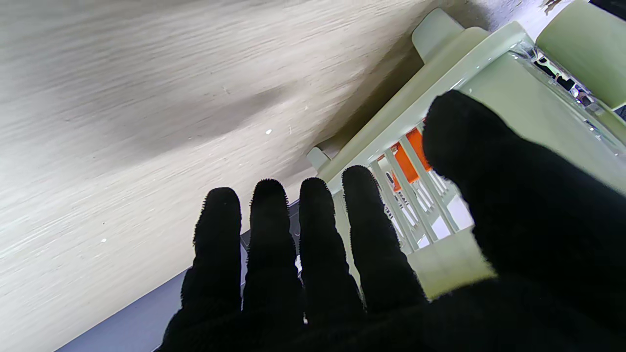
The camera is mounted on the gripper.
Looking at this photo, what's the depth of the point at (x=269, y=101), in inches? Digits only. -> 7.2
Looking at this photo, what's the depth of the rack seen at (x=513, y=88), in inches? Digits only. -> 7.1
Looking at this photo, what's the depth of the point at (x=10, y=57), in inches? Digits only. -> 3.0
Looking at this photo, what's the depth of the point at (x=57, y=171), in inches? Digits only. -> 4.9
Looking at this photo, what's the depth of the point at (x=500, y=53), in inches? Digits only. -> 7.2
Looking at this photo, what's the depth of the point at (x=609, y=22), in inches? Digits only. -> 9.4
